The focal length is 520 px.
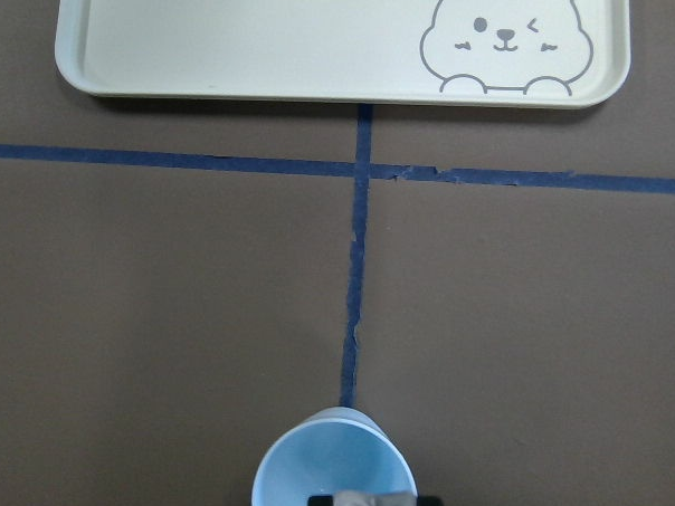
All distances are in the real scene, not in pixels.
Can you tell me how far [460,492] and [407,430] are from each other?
48 mm

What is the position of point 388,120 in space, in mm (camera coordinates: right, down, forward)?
(34, -89, 345)

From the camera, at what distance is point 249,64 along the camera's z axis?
1.152ft

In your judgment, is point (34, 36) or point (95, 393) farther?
point (34, 36)

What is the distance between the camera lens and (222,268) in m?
0.34

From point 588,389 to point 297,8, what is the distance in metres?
0.31

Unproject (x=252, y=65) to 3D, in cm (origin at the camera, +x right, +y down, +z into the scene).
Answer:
(-5.8, -12.8, 35.1)

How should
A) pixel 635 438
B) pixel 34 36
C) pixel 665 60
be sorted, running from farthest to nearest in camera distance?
pixel 34 36 → pixel 665 60 → pixel 635 438

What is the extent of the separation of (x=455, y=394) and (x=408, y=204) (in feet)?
0.41

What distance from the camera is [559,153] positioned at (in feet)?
1.10

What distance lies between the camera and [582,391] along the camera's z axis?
1.055 feet

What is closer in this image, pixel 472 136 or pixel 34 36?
pixel 472 136

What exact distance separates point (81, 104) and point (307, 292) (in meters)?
0.21

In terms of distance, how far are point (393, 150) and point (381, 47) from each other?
2.81 inches

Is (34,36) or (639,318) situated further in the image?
(34,36)

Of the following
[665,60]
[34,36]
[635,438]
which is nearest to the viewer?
[635,438]

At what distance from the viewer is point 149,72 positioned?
35.4 centimetres

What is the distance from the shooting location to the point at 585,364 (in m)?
0.32

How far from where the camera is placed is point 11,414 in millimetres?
336

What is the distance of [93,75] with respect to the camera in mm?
356

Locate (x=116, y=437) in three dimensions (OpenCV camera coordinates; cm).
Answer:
(-14.2, 11.9, 33.1)

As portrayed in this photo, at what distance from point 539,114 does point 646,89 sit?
7.2 centimetres

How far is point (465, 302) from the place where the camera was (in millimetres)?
330
